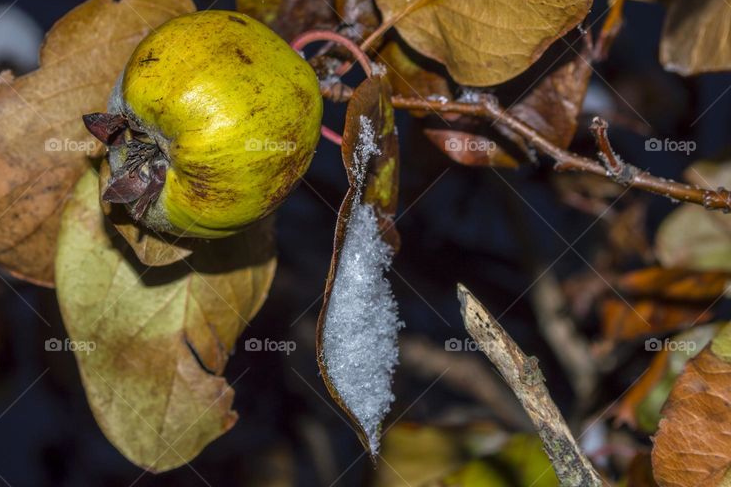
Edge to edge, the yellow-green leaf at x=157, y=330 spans 1.9 inches.
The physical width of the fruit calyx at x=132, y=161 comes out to 0.9 inches.
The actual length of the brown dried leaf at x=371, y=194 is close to 3.2 inches.
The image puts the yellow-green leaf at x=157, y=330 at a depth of 13.0 inches.
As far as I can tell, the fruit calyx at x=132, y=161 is 11.6 inches from the camera.
